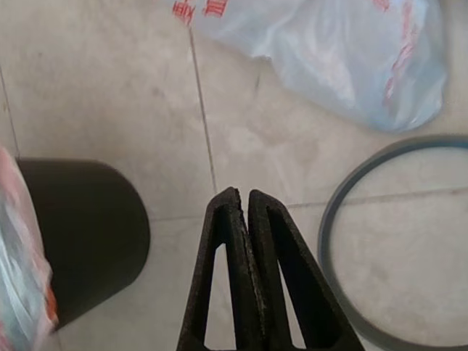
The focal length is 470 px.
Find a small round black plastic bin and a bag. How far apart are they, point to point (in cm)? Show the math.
Small round black plastic bin: at (89, 209), depth ≈ 51.2 cm
Bag: at (338, 17), depth ≈ 42.2 cm
Gap in the image plane ≈ 30.1 cm
Depth gap = 51.2 - 42.2 = 9.0 cm
Straight-line distance = sqrt(gap in the image plane^2 + depth gap^2) = sqrt(30.1^2 + 9.0^2) = 31.4 cm
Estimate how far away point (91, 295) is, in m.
0.529
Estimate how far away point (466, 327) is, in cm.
51.4
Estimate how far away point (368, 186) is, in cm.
52.1
